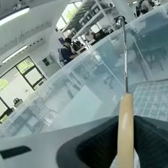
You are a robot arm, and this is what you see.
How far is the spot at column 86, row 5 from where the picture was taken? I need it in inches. I'd estimate 87.5 in.
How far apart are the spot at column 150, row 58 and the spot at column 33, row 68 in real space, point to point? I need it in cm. About 675.7 cm, straight-line.
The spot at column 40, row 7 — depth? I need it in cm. It's about 301.4 cm away.
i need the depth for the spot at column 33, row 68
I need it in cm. Roughly 629.2 cm from the viewpoint.
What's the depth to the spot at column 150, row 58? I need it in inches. I'd say 14.5 in.
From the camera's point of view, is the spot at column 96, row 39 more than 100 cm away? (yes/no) Yes.
